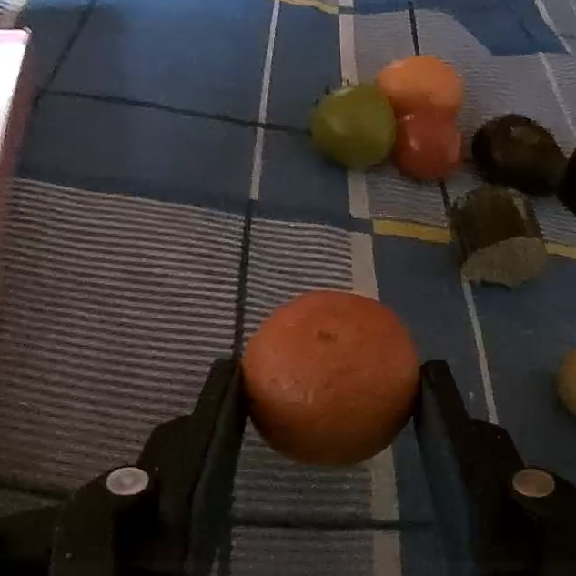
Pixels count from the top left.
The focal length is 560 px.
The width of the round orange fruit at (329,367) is 35 millimeters.
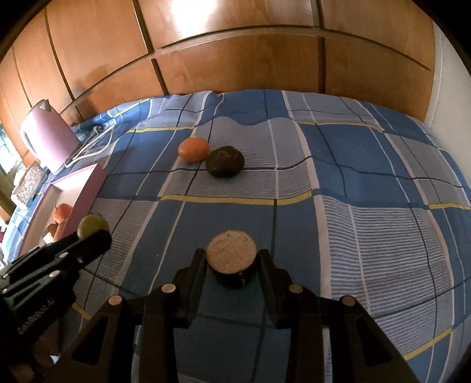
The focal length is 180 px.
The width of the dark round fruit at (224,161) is 42 millimeters.
